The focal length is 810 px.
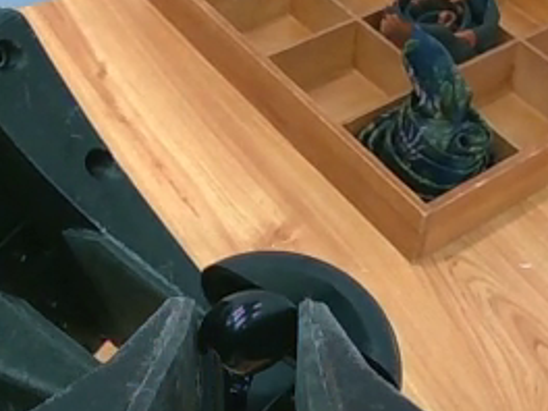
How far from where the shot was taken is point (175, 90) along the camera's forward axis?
0.616 m

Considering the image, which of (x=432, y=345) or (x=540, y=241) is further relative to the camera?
(x=540, y=241)

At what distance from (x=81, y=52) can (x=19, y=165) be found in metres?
0.480

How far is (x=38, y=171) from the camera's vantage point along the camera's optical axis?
0.599ft

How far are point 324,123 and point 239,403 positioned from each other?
378mm

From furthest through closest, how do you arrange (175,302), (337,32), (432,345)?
1. (337,32)
2. (432,345)
3. (175,302)

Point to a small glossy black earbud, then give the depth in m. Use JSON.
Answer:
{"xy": [250, 326], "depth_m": 0.143}

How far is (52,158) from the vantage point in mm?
184

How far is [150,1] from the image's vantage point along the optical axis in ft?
2.245

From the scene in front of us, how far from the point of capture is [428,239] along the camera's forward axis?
0.496 metres

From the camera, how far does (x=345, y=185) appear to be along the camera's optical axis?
540 mm

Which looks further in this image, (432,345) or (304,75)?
(304,75)

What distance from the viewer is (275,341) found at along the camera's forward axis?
0.471 ft

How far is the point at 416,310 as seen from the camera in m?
0.487

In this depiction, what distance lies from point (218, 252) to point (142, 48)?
217 mm

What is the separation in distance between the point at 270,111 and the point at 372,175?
114mm

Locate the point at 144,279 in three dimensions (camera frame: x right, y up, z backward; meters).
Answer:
(-0.030, -0.017, -0.185)

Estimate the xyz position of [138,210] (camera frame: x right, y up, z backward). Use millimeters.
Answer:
(-32, -1, -190)
